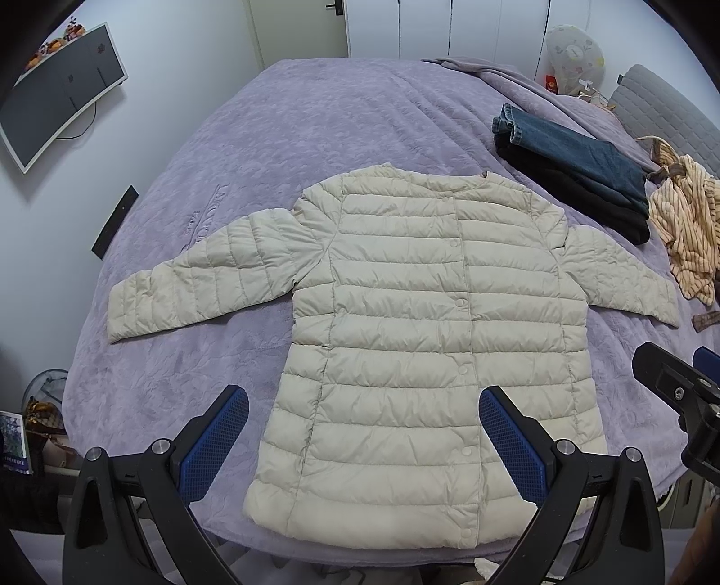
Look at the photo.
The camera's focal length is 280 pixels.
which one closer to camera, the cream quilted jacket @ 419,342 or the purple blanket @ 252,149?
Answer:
cream quilted jacket
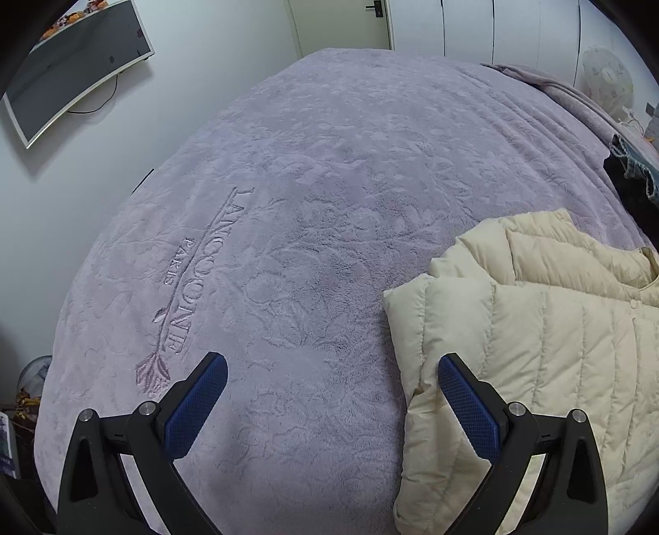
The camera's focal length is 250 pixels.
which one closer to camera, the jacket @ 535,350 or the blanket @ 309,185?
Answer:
jacket
